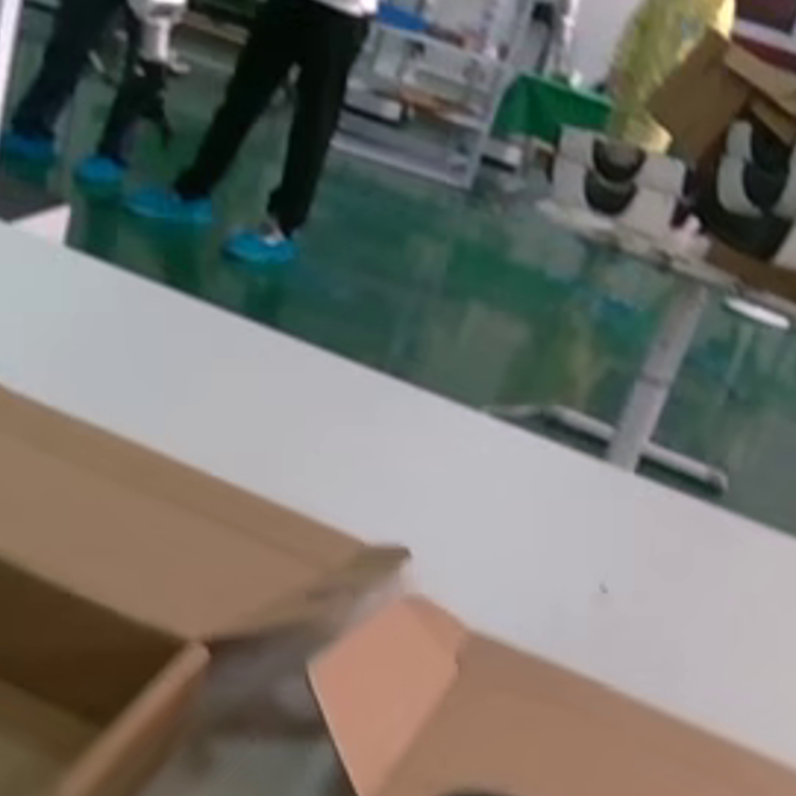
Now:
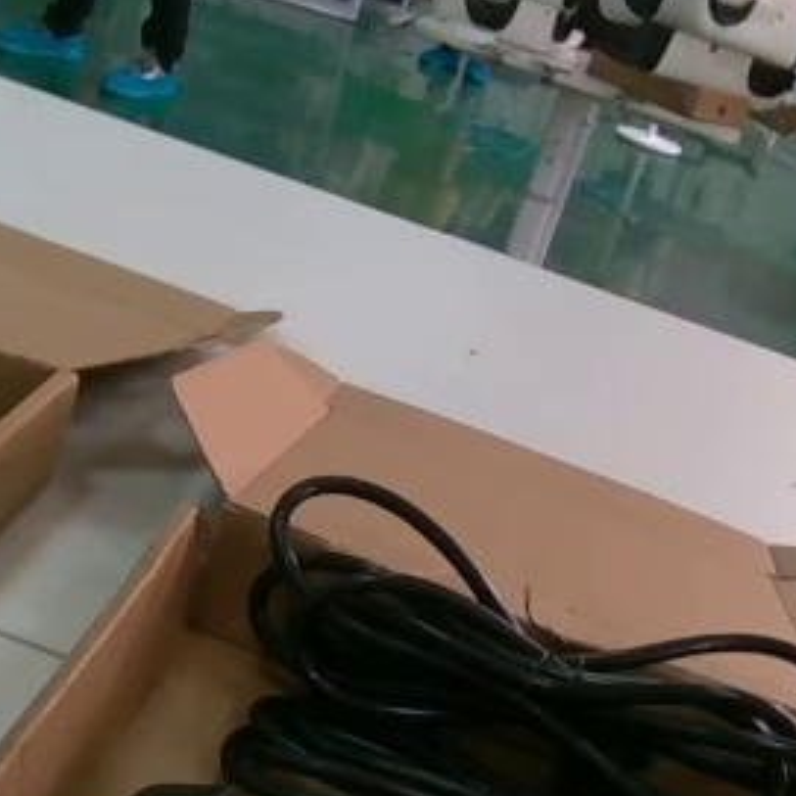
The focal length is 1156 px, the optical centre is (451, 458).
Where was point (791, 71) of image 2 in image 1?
out of view
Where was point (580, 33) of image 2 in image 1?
[696, 220]
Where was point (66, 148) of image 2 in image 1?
[198, 354]
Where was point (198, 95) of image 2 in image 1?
[314, 255]
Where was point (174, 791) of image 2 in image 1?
out of view
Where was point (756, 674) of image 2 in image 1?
out of view
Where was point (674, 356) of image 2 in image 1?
out of view
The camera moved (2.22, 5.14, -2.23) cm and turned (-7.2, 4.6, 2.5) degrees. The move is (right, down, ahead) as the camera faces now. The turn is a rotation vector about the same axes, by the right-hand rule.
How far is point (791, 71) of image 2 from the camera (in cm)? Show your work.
In image 1: out of view, so can't triangulate
Depth by eye: about 171.5 cm
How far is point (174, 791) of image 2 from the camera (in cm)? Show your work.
In image 1: out of view, so can't triangulate
Depth by eye: about 29.6 cm
